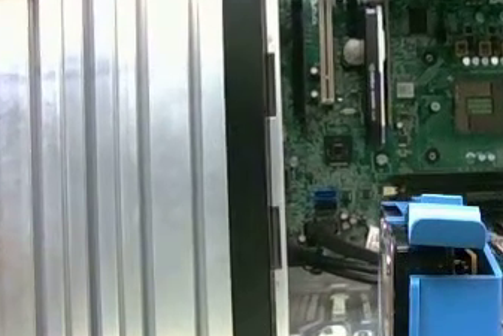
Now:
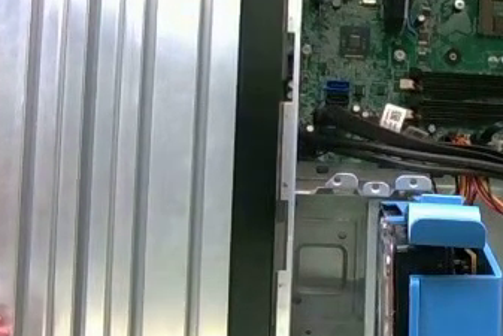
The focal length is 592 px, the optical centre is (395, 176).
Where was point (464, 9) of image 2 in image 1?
[440, 110]
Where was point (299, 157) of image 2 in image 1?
[290, 262]
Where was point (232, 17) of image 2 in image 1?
[220, 132]
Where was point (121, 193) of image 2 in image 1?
[129, 306]
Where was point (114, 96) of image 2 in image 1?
[115, 216]
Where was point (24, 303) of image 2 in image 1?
out of view
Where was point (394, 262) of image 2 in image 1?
on the gripper
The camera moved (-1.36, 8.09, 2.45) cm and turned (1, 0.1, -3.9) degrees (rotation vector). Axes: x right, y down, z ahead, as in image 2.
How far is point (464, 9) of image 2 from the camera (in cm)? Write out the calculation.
In image 1: (440, 110)
Lens distortion: small
With the camera's turn undone = (440, 110) rotated by (-1, -0.1, 3.9) degrees = (443, 124)
Shift in y = 124 - 9 = 115 px
Pixels from centre = 124 - 176 = -52 px
Depth = (focal length * move down - pixels from centre * move ahead) / shift = (592 * 8.09 - (-52) * 2.45) / 115 = (4789.28 - (-127.4)) / 115 = 4916.68 / 115 = 42.8 cm
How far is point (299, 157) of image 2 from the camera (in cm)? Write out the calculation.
In image 1: (290, 262)
Lens distortion: small
With the camera's turn undone = (290, 262) rotated by (-1, -0.1, 3.9) degrees = (283, 265)
Shift in y = 265 - 157 = 108 px
Pixels from centre = 265 - 176 = 89 px
Depth = (focal length * move down - pixels from centre * move ahead) / shift = (592 * 8.09 - 89 * 2.45) / 108 = (4789.28 - 218.05) / 108 = 4571.23 / 108 = 42.3 cm
